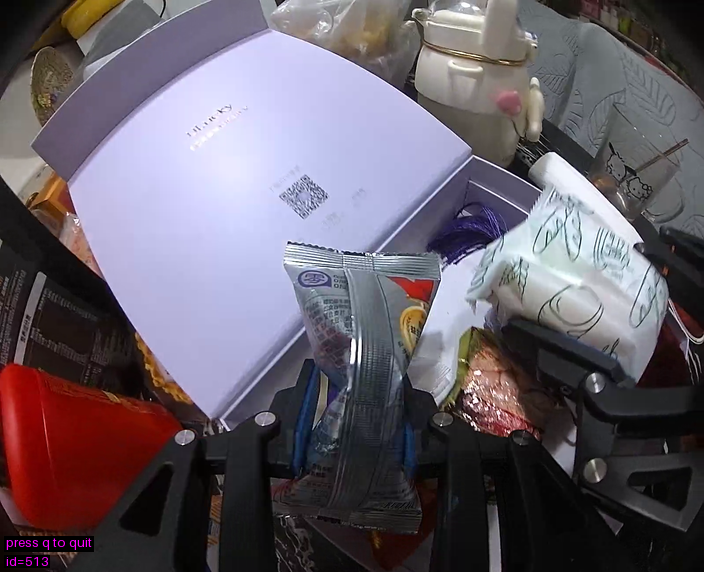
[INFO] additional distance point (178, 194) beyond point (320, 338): 32 mm
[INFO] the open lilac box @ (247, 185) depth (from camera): 126 mm
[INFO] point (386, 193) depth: 137 mm
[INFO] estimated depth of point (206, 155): 125 mm
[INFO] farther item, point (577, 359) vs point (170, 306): point (170, 306)
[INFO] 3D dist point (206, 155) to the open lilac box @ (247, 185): 38 mm
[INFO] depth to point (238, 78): 133 mm
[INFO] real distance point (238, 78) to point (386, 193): 142 mm
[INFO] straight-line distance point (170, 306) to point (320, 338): 85 mm
